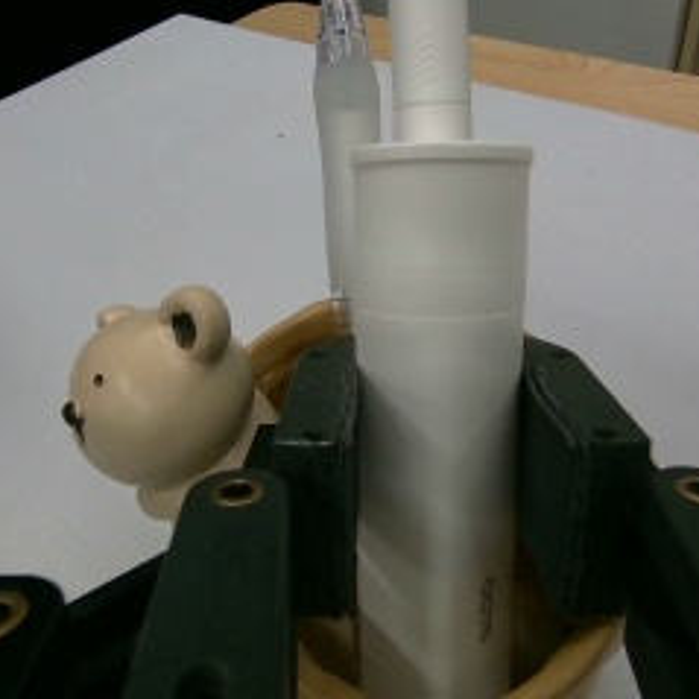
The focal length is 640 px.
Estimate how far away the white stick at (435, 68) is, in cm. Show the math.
Physical span ≈ 1.0 cm
Endpoints: (392, 71), (468, 67)
Apparent span = √((468 - 392)² + (71 - 67)²) = 76 px
Depth = focal length · physical span / apparent span = 640 · 1.0 / 76 = 8.4 cm
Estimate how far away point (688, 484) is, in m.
0.069
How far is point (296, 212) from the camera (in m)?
0.285
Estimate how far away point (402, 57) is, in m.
0.087
